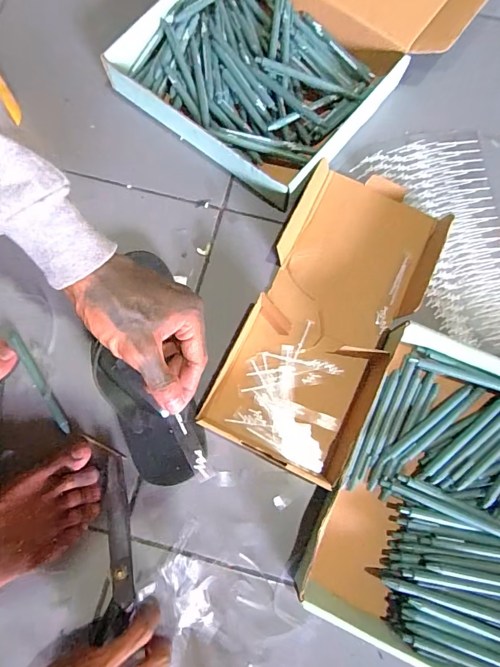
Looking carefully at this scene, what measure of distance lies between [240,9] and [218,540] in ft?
2.264

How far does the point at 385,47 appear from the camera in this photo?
0.506m

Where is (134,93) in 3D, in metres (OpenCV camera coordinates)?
(-0.150, -0.312, 0.517)

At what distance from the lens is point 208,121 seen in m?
0.514

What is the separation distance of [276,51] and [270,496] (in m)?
0.557

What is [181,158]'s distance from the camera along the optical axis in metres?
0.524

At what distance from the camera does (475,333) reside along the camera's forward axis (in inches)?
18.70

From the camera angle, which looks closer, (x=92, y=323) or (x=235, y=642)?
(x=92, y=323)

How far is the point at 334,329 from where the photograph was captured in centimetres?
47.9

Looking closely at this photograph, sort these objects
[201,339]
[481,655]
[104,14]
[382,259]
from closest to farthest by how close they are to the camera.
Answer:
[201,339] < [481,655] < [382,259] < [104,14]

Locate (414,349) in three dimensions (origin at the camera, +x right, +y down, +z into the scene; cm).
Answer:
(19.0, 1.9, 45.8)

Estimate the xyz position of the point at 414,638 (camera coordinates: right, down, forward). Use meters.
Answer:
(0.153, 0.283, 0.368)

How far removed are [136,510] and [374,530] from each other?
0.856 feet

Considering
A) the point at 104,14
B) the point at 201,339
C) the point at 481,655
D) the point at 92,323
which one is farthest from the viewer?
the point at 104,14

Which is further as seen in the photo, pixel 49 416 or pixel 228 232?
pixel 228 232

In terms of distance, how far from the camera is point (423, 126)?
53.0 cm

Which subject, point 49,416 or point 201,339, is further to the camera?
point 49,416

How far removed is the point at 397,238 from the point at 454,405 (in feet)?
0.694

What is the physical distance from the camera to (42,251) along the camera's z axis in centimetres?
25.3

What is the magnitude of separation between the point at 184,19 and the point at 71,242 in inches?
17.81

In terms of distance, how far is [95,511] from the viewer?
426 millimetres

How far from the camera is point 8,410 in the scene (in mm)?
449

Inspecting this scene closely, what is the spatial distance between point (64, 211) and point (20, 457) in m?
0.303
